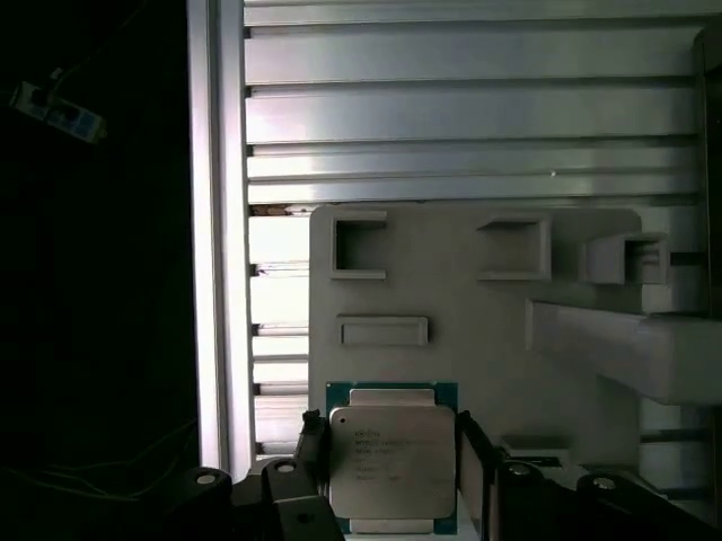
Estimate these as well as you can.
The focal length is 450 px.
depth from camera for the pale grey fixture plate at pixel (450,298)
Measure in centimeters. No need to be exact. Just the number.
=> 29
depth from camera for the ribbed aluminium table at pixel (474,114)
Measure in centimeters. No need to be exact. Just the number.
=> 30
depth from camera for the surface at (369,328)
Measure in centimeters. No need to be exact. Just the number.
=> 28
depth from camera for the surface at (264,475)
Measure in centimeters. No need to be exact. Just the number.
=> 11
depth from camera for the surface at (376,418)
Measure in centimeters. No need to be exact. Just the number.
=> 15
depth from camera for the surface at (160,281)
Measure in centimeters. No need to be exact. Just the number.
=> 112
